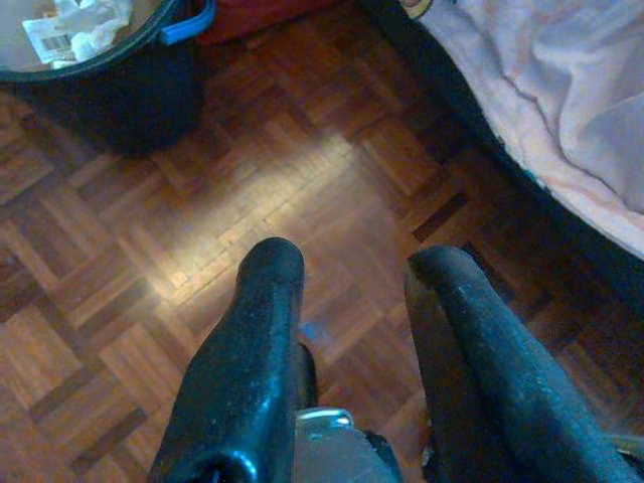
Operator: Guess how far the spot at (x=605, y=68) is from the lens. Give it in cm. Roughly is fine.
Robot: about 41 cm
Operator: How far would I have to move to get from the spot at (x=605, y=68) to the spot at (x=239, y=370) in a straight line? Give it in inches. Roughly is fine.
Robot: about 20 in
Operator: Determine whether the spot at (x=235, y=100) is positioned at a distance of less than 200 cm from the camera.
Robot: yes
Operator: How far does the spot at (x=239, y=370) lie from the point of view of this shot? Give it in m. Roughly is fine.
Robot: about 0.06 m
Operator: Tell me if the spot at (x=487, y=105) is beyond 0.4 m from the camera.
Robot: yes
